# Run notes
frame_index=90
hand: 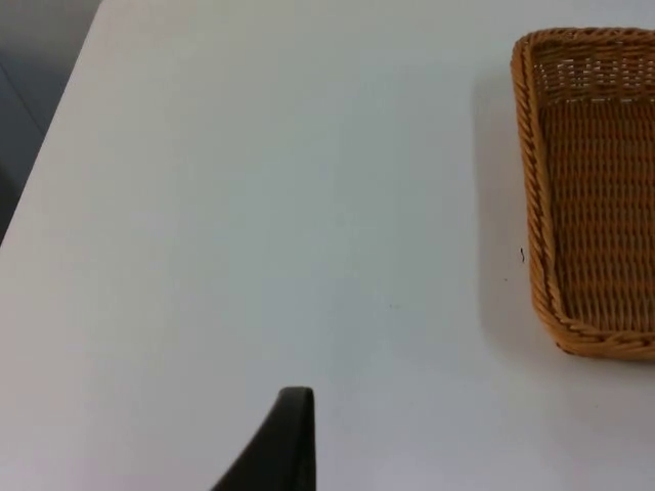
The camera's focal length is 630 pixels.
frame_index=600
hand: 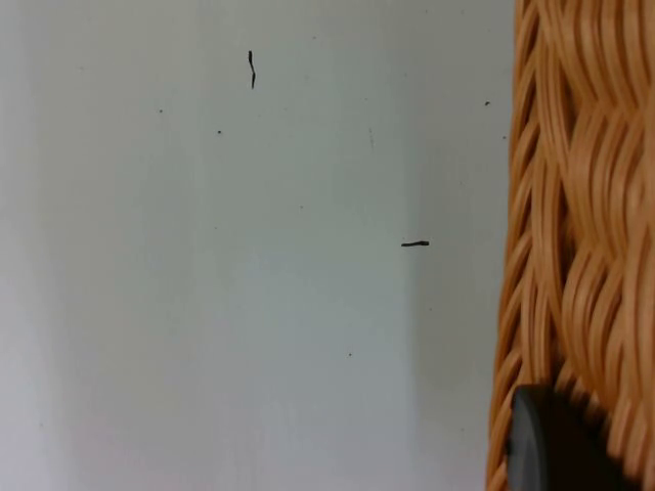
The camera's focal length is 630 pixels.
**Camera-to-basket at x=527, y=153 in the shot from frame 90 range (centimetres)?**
45 cm.

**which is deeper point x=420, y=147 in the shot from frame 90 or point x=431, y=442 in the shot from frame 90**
Point x=420, y=147 in the shot from frame 90 is further.

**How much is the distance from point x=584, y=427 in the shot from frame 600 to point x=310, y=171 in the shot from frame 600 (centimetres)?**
I get 16 cm.

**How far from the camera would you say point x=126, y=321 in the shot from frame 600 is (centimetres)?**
Somewhere near 23 cm.

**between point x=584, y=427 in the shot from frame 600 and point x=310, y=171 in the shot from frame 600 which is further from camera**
Point x=310, y=171 in the shot from frame 600 is farther.

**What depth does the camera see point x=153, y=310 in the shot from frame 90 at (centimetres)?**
46 cm from the camera.

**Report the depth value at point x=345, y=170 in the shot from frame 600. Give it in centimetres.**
Roughly 26 cm from the viewpoint.

